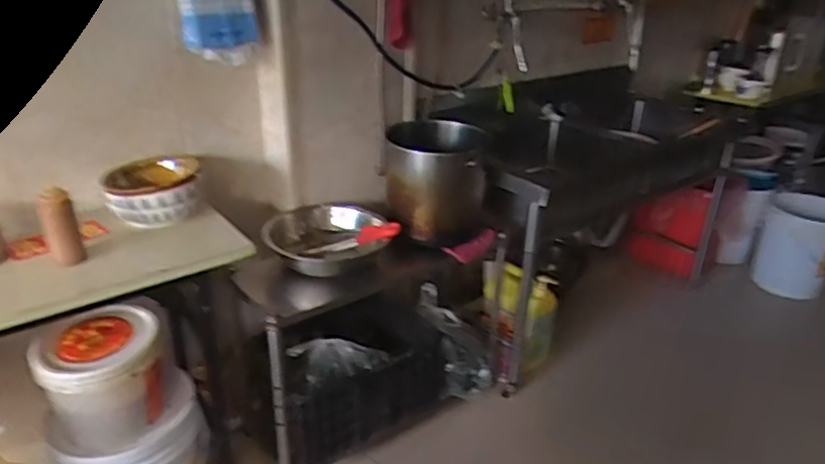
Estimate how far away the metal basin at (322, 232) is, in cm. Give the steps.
Edge pixels: (261, 239), (387, 221)
Physical size ≈ 35.3 cm
Size in pixels = sqrt((387 - 261)^2 + (239 - 221)^2) = 127 px
Focal length ≈ 600 px
Depth = focal length * physical size / size in pixels = 600 * 35.3 / 127 = 166.8 cm
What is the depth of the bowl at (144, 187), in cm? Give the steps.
Edge pixels: (100, 186), (201, 186)
Physical size ≈ 24.5 cm
Size in pixels = 201 - 100 = 101 px
Depth = focal length * physical size / size in pixels = 600 * 24.5 / 101 = 145.5 cm
